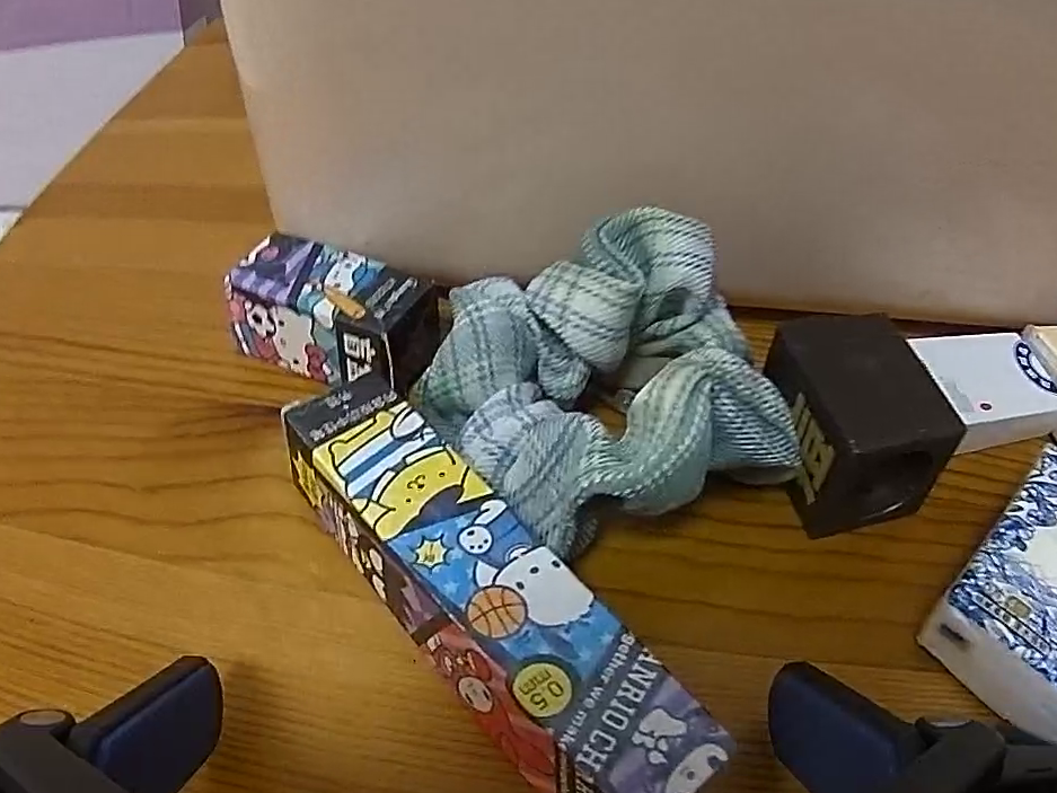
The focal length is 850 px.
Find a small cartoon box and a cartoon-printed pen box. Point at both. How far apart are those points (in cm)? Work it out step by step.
Small cartoon box: at (325, 311), depth: about 19.5 cm
Cartoon-printed pen box: at (613, 745), depth: about 13.1 cm
Offset across the image: about 10.1 cm
Depth offset = 19.5 - 13.1 = 6.4 cm
Total distance = sqrt(offset across the image^2 + depth offset^2) = sqrt(10.1^2 + 6.4^2) = 12.0 cm
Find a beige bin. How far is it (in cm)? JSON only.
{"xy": [507, 21], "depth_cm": 15.5}
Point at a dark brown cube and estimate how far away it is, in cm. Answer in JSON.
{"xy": [877, 429], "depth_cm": 16.4}
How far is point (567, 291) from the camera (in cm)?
17.2
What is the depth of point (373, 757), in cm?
15.2
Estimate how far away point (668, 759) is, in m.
0.129
